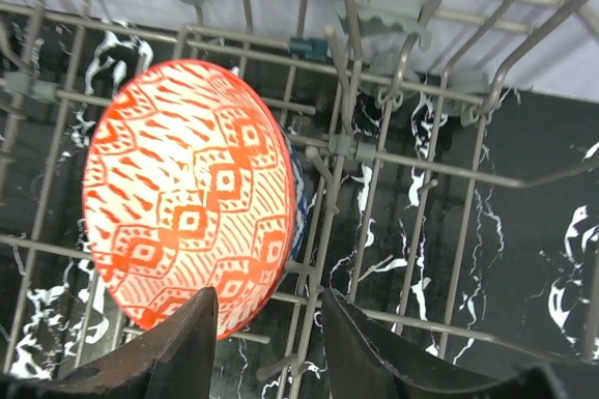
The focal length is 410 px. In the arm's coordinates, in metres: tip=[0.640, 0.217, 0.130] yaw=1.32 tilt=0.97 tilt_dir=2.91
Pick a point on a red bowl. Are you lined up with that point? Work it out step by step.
Red bowl: at (174, 166)
Where the gripper would land, going straight down: (269, 294)
Gap right in the image ≈ -0.048 m
Gap up in the image ≈ 0.064 m
Image right, in the arm's axes = (cos(yaw), sin(yaw)) = (cos(1.32), sin(1.32)) = (0.248, 0.969)
Image up, in the arm's axes = (-sin(yaw), cos(yaw)) = (-0.969, 0.248)
Move = gap right × image right + gap up × image up = -0.048 × (0.248, 0.969) + 0.064 × (-0.969, 0.248) = (-0.074, -0.031) m
Target = tip + move = (0.640, 0.217) + (-0.074, -0.031) = (0.566, 0.186) m
Length of the move = √((-0.074)² + (-0.031)²) = 0.080 m
Lined up (within 0.02 m)? 0.080 ≥ 0.02, so no
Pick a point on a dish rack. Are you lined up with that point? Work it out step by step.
Dish rack: at (337, 146)
Where the gripper would land, going straight down: (269, 294)
Gap right in the image ≈ 0.035 m
Gap up in the image ≈ 0.079 m
Image right, in the arm's axes = (cos(yaw), sin(yaw)) = (cos(1.32), sin(1.32)) = (0.248, 0.969)
Image up, in the arm's axes = (-sin(yaw), cos(yaw)) = (-0.969, 0.248)
Move = gap right × image right + gap up × image up = 0.035 × (0.248, 0.969) + 0.079 × (-0.969, 0.248) = (-0.068, 0.054) m
Target = tip + move = (0.640, 0.217) + (-0.068, 0.054) = (0.572, 0.271) m
Length of the move = √((-0.068)² + 0.054²) = 0.087 m
Lined up (within 0.02 m)? 0.087 ≥ 0.02, so no
